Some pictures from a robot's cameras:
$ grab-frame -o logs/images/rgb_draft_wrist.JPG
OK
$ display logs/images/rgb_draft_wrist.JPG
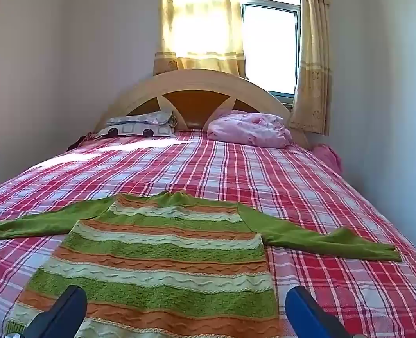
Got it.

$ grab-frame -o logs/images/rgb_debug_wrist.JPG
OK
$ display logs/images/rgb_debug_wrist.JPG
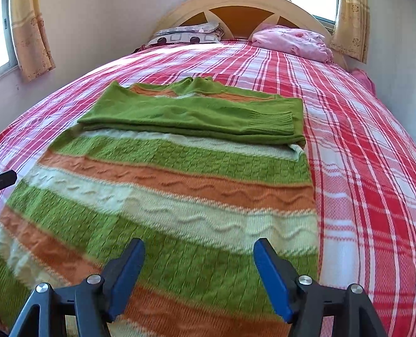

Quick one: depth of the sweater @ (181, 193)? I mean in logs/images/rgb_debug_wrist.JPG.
The range from the camera to the sweater @ (181, 193) is 17.7 centimeters.
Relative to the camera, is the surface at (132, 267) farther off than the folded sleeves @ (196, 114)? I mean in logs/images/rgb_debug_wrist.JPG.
No.
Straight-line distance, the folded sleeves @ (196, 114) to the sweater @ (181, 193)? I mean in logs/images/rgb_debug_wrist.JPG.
A string stretched from the folded sleeves @ (196, 114) to the sweater @ (181, 193) would measure 14.0 centimeters.
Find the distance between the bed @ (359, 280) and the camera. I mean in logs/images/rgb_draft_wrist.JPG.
Seen from the camera, the bed @ (359, 280) lies at a depth of 35.1 centimeters.
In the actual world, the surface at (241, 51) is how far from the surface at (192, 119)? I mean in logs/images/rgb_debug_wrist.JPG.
Measured point to point, the surface at (241, 51) and the surface at (192, 119) are 88.3 centimeters apart.
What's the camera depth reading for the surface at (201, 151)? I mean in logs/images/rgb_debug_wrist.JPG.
The range from the camera to the surface at (201, 151) is 22.9 centimeters.
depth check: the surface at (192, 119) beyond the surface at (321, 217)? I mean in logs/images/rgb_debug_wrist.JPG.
Yes.
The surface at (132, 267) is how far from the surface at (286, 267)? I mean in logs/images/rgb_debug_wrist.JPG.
Straight-line distance, the surface at (286, 267) to the surface at (132, 267): 7.7 centimeters.
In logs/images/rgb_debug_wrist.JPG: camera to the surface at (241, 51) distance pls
In camera coordinates, the surface at (241, 51) has a depth of 90.2 centimeters.
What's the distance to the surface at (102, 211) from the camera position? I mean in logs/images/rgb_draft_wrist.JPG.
Seen from the camera, the surface at (102, 211) lies at a depth of 56.1 centimeters.
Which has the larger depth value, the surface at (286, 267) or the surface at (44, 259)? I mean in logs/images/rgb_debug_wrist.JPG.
From the camera's viewpoint, the farther of the surface at (286, 267) and the surface at (44, 259) is the surface at (44, 259).
